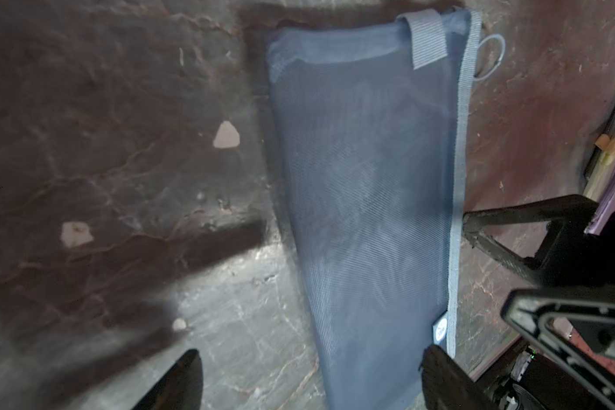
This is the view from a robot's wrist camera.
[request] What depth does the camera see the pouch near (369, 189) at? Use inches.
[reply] 5.5 inches
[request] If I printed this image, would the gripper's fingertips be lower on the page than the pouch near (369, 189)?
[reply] yes
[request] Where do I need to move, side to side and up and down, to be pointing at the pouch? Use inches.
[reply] 1.1 inches to the right, 1.1 inches up
